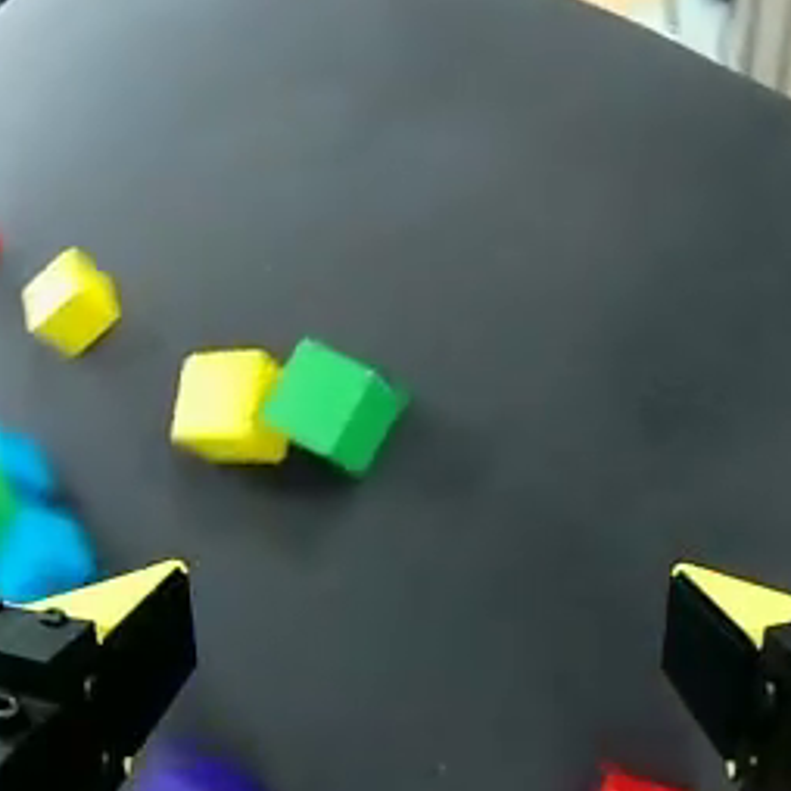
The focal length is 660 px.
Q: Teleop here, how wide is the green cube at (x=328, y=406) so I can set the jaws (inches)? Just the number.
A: 1.5
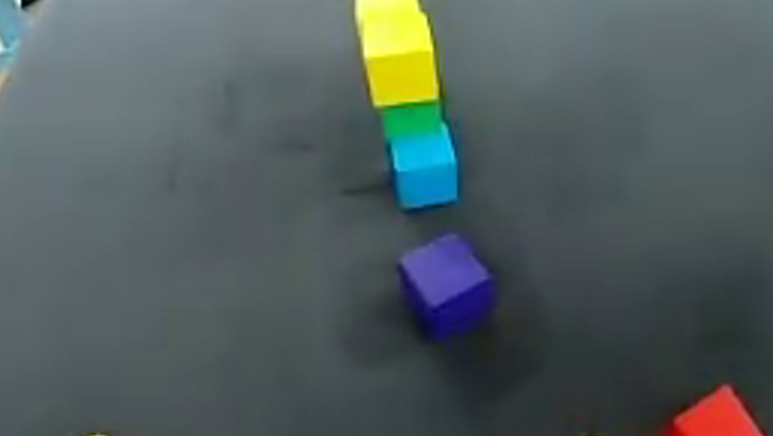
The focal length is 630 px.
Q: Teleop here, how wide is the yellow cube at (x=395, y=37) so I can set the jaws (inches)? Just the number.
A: 1.3
